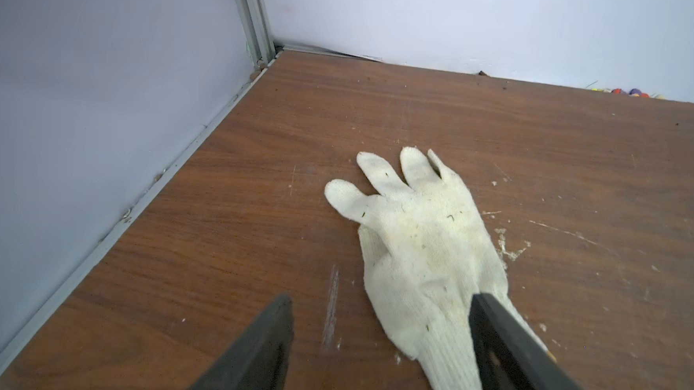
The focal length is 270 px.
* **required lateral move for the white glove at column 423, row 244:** right
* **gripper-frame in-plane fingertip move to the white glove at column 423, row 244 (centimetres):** 3.6 right and 6.5 down
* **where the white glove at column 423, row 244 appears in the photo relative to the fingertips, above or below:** above
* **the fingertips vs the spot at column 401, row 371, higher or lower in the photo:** higher
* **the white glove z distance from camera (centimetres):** 21.1
